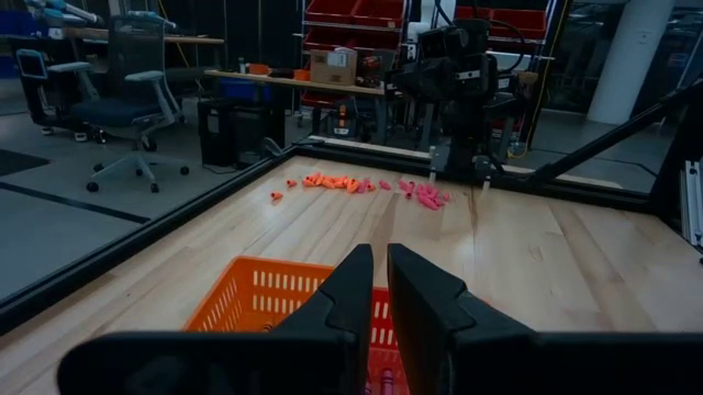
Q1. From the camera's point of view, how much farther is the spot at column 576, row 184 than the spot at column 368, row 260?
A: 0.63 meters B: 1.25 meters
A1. A

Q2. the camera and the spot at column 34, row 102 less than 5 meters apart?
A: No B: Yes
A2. B

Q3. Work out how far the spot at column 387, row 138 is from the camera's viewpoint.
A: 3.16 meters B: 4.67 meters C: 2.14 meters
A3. A

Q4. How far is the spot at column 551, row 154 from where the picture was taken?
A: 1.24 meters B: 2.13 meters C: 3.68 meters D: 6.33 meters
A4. C

